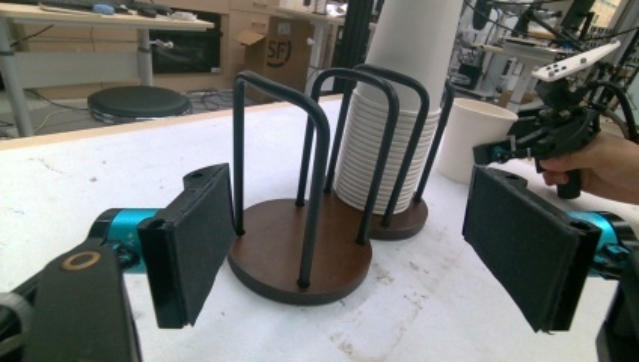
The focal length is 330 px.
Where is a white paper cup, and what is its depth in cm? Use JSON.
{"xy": [480, 121], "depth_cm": 37.1}
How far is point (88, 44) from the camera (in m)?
1.87
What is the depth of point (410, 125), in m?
0.25
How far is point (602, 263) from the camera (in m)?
0.07
